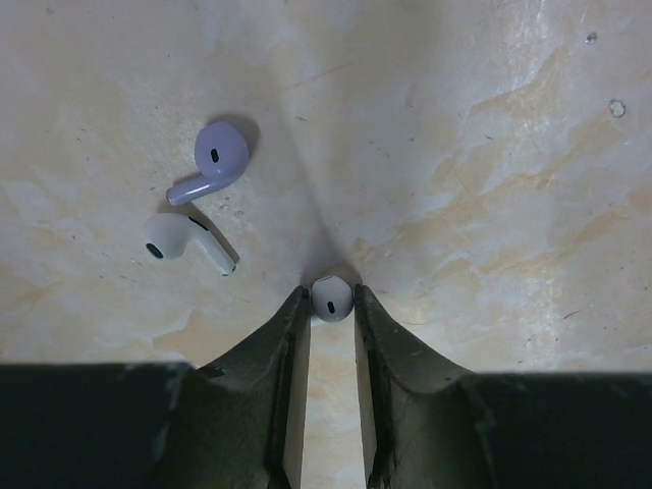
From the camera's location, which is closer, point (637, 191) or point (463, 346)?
point (637, 191)

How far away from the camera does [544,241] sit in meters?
0.138

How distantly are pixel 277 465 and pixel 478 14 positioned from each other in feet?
0.371

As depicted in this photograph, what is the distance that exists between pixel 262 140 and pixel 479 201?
72 millimetres

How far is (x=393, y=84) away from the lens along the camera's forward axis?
0.111m

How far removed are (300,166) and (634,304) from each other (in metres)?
0.139

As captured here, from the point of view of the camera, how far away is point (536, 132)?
0.117m

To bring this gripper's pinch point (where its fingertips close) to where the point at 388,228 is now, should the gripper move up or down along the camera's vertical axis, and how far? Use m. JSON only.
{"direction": "up", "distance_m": 0.025}

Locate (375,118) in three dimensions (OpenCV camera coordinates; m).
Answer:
(0.013, -0.037, 0.116)

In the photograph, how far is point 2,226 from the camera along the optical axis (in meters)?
0.137

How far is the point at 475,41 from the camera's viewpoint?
0.104m

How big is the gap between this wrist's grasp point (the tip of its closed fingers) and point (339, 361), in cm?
3.9

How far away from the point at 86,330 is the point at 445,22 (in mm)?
173

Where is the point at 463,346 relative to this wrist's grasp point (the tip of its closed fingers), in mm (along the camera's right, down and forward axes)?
(54, 24, 17)

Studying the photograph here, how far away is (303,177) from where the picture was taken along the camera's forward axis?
12.6 cm

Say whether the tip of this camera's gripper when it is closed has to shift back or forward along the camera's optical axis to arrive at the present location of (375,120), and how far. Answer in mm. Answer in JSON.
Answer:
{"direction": "back", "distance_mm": 33}

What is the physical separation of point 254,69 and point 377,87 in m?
0.034

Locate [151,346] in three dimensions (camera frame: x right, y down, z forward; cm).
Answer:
(-7.7, 4.3, 16.9)

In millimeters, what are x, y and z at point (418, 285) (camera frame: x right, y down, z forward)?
(32, 15, 149)

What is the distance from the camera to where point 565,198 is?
0.423ft

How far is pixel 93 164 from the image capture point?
0.408 ft

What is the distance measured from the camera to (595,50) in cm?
10.5

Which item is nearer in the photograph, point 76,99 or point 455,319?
point 76,99

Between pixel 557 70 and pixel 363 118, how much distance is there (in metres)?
0.055

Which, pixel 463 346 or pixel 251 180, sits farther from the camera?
pixel 463 346
